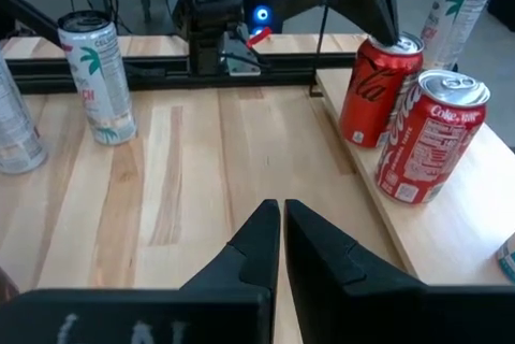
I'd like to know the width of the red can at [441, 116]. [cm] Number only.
6.5
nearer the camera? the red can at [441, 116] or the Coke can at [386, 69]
red can
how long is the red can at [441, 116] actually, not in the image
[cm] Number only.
12.7
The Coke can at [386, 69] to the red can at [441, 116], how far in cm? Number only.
8.7
